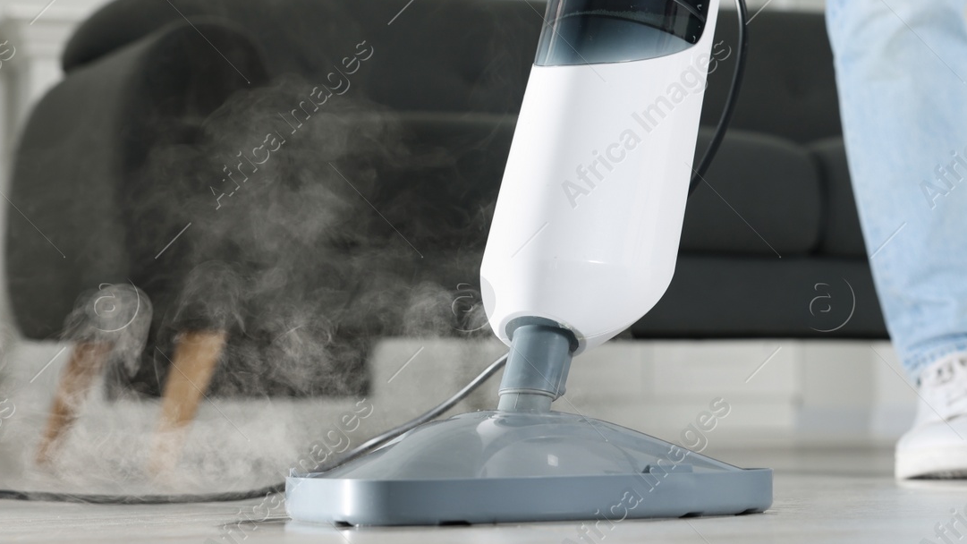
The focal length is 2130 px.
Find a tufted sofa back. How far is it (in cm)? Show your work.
Location: (452, 46)
Endpoints: (97, 12), (829, 81)
Apparent span = √((829 − 97)² + (81 − 12)²) = 735 px
Actual span ≈ 111.8 cm
Distance = focal length × actual span ÷ apparent span = 2130 × 111.8 ÷ 735 = 324.0 cm
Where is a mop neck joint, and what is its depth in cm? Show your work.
Location: (536, 366)
Endpoints: (517, 411), (553, 325)
Apparent span = √((553 − 517)² + (411 − 325)²) = 93 px
Actual span ≈ 6.8 cm
Distance = focal length × actual span ÷ apparent span = 2130 × 6.8 ÷ 93 = 155.7 cm
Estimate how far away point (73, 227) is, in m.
2.410
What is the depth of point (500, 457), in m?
1.511
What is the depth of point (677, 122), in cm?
156.3
